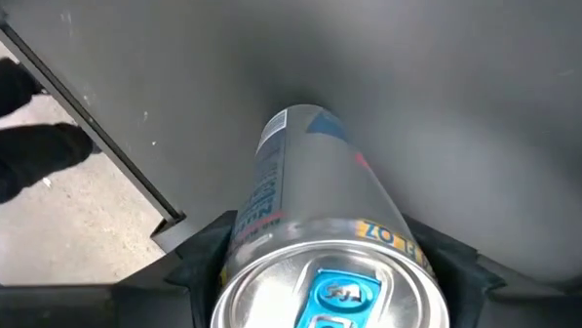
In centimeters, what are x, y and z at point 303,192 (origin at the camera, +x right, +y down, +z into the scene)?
(0.3, 0.8, 8.3)

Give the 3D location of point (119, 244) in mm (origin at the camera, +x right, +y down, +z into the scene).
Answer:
(-725, 340, 1310)

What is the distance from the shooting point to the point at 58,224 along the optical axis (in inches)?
50.40

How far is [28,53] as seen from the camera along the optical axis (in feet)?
0.649

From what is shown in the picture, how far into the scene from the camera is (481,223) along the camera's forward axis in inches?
9.12

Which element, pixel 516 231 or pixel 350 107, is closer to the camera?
pixel 350 107

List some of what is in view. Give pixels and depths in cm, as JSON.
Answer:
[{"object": "blue-and-silver can", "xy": [314, 254], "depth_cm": 7.0}]

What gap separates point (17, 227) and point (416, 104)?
5.537ft

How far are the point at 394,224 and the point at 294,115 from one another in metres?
0.095

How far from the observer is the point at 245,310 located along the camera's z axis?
7.3cm

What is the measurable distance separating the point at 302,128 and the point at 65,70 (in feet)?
0.553

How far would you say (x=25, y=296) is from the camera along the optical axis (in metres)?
0.034

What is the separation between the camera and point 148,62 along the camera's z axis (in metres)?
0.195

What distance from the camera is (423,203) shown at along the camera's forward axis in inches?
8.95

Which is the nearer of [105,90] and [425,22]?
[425,22]

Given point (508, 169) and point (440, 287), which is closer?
point (440, 287)

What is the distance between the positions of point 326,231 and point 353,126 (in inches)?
5.79

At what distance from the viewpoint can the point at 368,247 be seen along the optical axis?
0.069 m
